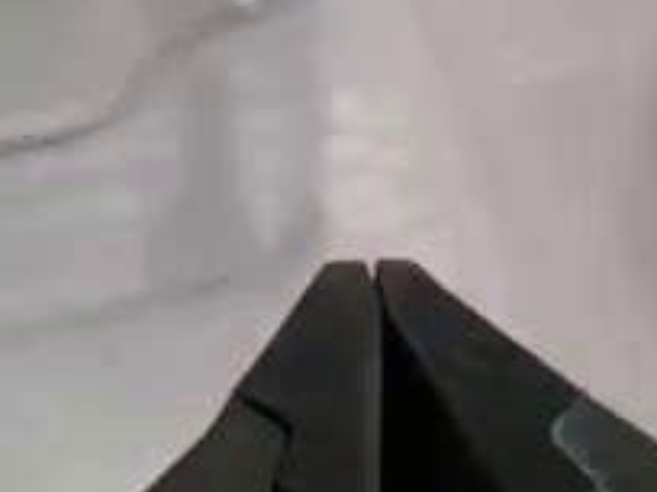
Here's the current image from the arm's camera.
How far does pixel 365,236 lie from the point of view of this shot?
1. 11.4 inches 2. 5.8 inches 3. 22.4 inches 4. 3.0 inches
1
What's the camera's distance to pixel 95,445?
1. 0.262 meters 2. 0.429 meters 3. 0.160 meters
1
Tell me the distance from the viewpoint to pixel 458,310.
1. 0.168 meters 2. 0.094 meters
2
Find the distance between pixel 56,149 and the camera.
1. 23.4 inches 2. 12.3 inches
2
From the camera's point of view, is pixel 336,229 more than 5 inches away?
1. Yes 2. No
1
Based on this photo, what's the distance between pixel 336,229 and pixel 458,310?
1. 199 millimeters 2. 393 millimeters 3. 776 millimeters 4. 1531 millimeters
1
